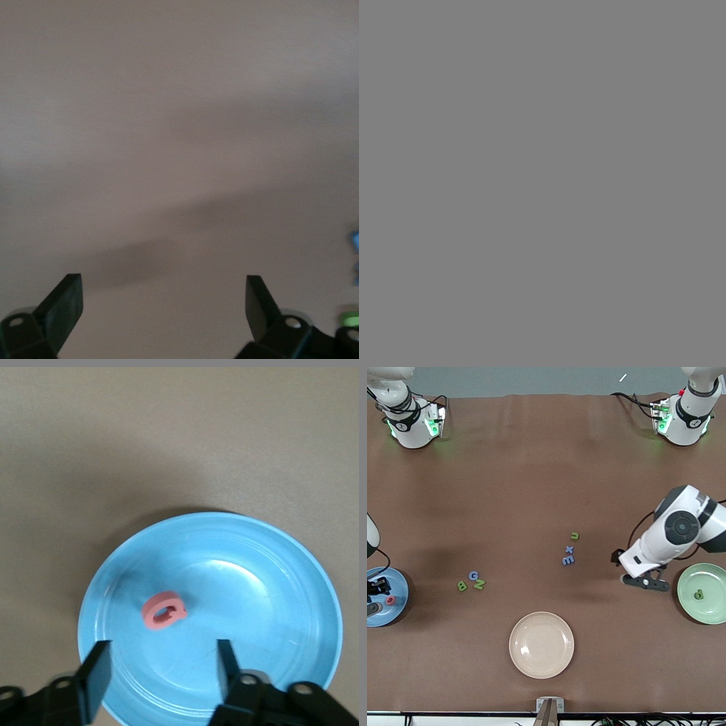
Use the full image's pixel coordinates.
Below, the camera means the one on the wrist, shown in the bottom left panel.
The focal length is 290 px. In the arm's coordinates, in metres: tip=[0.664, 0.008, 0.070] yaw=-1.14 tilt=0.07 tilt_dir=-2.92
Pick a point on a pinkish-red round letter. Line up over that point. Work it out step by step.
Pinkish-red round letter: pixel (163, 611)
Going straight down, the gripper lands at: (168, 609)
Error right in the picture ≈ -0.004 m
Error up in the picture ≈ -0.004 m
Picture right, in the arm's axes = (cos(yaw), sin(yaw)) = (cos(-1.14), sin(-1.14)) = (0.418, -0.909)
Picture up, in the arm's axes = (-sin(yaw), cos(yaw)) = (0.909, 0.418)
Move = error right × picture right + error up × picture up = -0.004 × (0.418, -0.909) + (-0.004) × (0.909, 0.418) = (-0.005, 0.002) m
New position = tip + move = (0.664, 0.008) + (-0.005, 0.002) = (0.659, 0.010) m
Length of the move = √((-0.005)² + 0.002²) = 0.005 m
Already lined up (within 0.02 m)? 0.005 < 0.02, so yes
